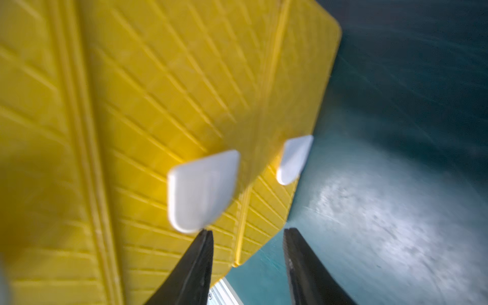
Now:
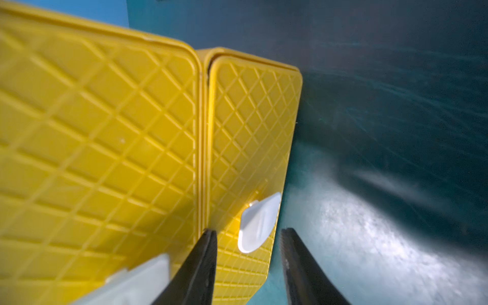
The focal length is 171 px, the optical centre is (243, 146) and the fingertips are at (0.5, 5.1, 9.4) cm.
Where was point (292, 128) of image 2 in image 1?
[325, 81]
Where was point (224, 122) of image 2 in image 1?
[284, 53]
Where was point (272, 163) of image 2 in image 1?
[307, 108]
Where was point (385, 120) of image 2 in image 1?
[415, 67]
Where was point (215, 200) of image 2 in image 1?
[266, 127]
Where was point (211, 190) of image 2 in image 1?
[265, 115]
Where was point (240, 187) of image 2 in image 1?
[284, 125]
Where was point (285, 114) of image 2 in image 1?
[323, 64]
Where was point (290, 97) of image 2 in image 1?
[328, 49]
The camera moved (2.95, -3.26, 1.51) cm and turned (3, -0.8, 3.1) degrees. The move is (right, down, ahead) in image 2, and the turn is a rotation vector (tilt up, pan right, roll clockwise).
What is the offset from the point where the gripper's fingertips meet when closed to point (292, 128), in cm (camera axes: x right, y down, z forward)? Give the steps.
Same point in image 1: (325, 81)
Lens distortion: small, but non-square pixels can throw off triangulation
Depth ≈ 11.8 cm
Right of the camera = (x - centre x) × depth / focal length = (292 - 243) × 11.8 / 171 = 3.4 cm
Down from the camera = (y - centre y) × depth / focal length = (128 - 146) × 11.8 / 171 = -1.2 cm
From the fingertips = (right, down, depth) - fingertips = (3.4, -1.2, 11.8) - (0.5, 5.1, 9.4) = (2.9, -6.3, 2.4) cm
Would closing now pinch that exact spot? no
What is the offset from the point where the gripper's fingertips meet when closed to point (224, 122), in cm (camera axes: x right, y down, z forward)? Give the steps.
Same point in image 1: (284, 53)
Lens distortion: small, but non-square pixels can throw off triangulation
Depth ≈ 7.8 cm
Right of the camera = (x - centre x) × depth / focal length = (224 - 243) × 7.8 / 171 = -0.9 cm
Down from the camera = (y - centre y) × depth / focal length = (122 - 146) × 7.8 / 171 = -1.1 cm
From the fingertips = (right, down, depth) - fingertips = (-0.9, -1.1, 7.8) - (0.5, 5.1, 9.4) = (-1.4, -6.2, -1.6) cm
Would closing now pinch that exact spot? no
